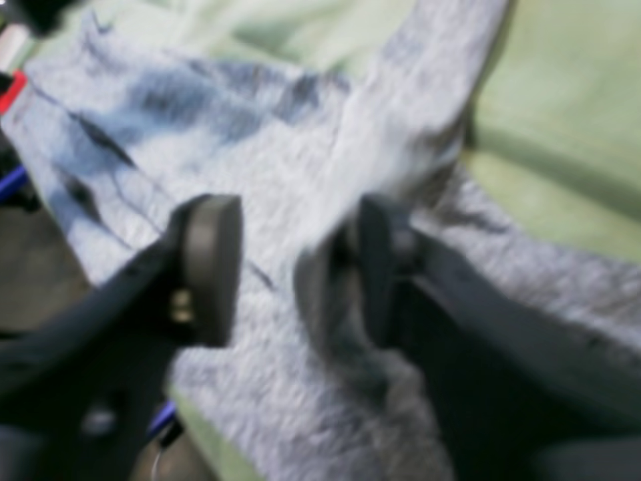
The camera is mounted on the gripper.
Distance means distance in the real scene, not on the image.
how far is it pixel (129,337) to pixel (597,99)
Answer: approx. 0.209 meters
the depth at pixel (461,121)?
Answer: approx. 0.191 meters
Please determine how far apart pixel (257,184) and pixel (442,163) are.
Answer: approx. 0.109 meters
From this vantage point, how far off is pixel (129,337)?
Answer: approx. 0.069 meters
